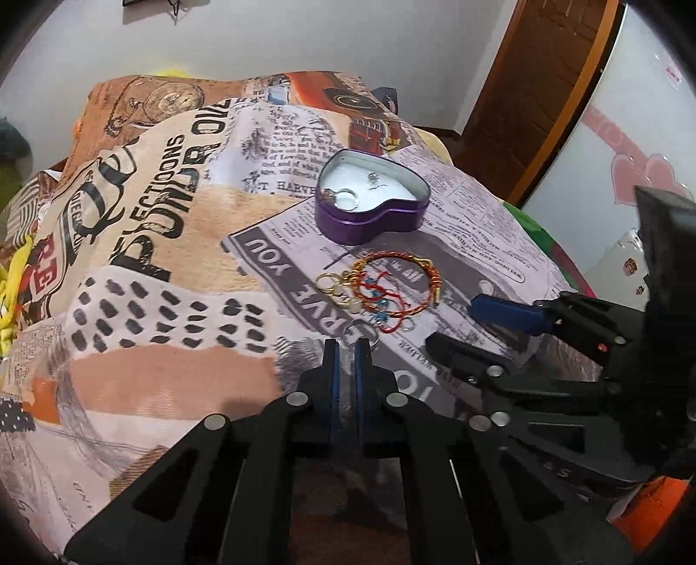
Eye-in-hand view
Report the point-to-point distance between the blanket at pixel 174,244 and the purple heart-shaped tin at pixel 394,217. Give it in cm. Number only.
16.7
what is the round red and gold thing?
a bracelet
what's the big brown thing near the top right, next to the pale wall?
a door
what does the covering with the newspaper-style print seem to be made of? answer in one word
fabric
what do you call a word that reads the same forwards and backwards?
a palindrome
